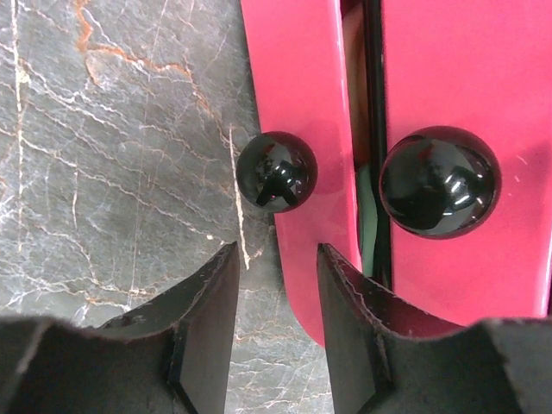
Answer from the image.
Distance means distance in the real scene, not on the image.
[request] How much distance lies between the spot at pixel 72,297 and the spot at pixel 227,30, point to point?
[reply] 0.121 metres
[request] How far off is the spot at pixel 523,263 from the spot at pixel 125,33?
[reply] 0.148 metres
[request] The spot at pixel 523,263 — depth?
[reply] 0.100 metres
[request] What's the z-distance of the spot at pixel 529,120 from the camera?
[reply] 0.090 metres
